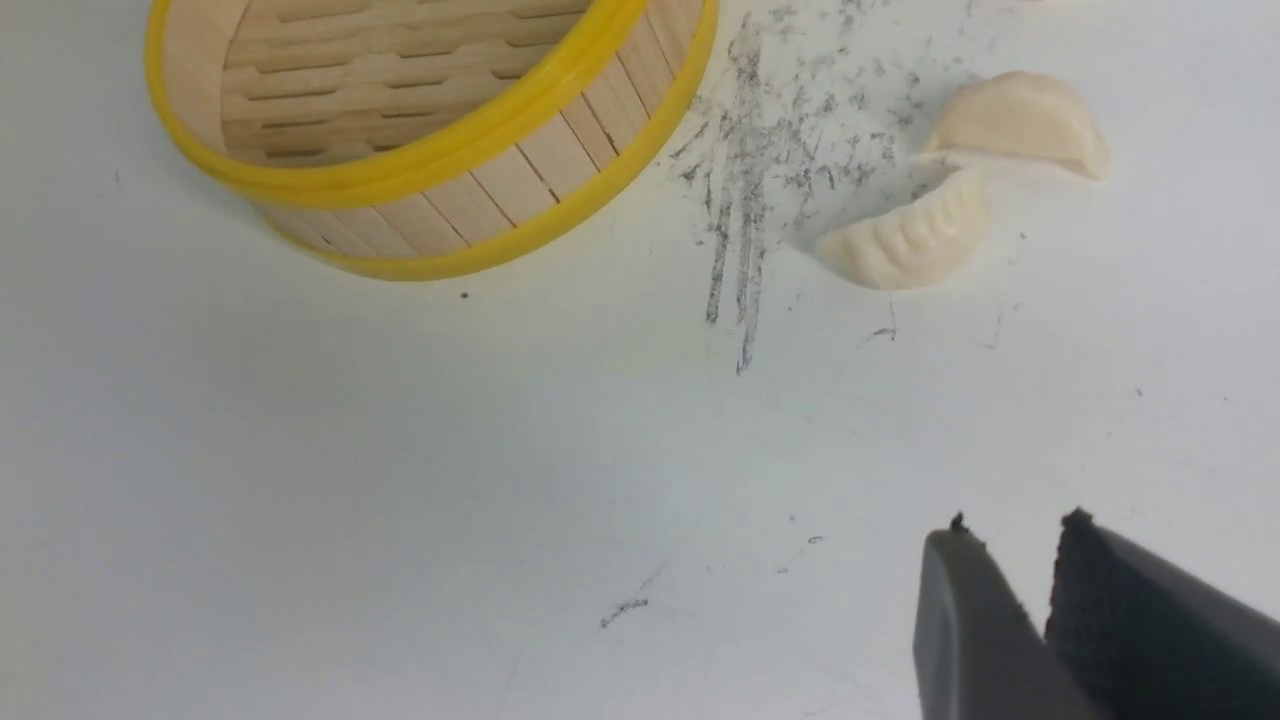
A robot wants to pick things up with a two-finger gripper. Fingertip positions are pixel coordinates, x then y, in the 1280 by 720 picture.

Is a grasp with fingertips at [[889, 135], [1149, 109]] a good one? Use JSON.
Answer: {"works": true}

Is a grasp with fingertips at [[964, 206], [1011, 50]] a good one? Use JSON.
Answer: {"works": false, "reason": "blocked"}

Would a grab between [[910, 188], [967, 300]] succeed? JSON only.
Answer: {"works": true}

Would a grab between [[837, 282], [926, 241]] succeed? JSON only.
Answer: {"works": false, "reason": "finger_hits_object"}

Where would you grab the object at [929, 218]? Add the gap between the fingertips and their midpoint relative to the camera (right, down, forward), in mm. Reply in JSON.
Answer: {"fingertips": [[819, 296], [1015, 189]], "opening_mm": 70, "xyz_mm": [83, -43, 294]}

